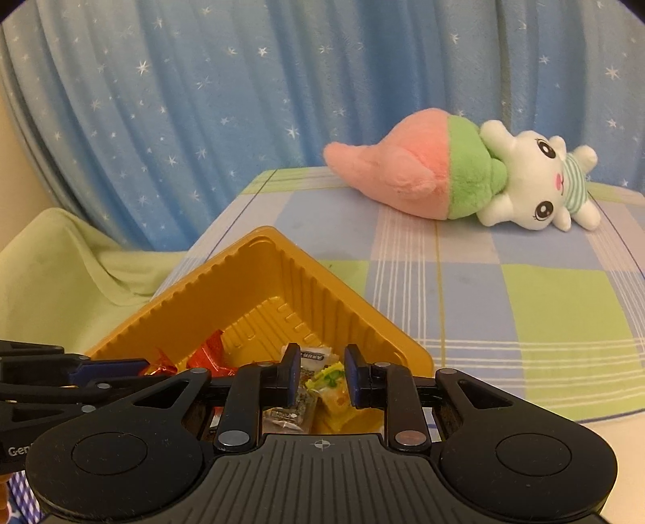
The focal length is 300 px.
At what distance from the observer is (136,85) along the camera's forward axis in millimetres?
494

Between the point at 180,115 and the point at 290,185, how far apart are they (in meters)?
0.353

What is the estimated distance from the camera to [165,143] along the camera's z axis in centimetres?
61.4

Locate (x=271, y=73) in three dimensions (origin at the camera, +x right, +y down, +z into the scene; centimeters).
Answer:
(-9.2, -38.0, 46.1)

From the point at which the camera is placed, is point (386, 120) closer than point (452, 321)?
No

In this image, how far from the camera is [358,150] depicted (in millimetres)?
381

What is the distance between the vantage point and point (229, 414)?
0.065 metres

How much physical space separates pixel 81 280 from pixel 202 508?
1.180 metres

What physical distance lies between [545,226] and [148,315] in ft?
1.486

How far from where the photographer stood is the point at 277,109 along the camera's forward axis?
51.7 cm

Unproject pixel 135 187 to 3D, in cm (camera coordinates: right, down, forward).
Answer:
(-59.2, -29.0, 79.7)

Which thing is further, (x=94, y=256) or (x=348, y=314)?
(x=94, y=256)

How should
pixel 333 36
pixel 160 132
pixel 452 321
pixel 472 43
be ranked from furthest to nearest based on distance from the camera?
1. pixel 160 132
2. pixel 333 36
3. pixel 472 43
4. pixel 452 321

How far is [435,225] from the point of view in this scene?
0.350 metres

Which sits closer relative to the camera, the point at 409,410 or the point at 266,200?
the point at 409,410

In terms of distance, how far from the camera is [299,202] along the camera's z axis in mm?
456

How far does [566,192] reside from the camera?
0.862 feet

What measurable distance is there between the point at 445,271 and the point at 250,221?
293 mm

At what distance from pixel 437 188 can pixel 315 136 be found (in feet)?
1.161

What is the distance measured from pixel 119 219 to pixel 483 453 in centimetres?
117.8

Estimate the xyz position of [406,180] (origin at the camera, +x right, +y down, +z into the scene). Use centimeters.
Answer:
(8.2, -9.4, 27.1)

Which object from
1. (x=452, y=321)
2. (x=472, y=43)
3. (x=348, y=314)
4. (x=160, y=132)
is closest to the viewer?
(x=348, y=314)

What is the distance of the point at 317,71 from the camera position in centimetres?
45.1
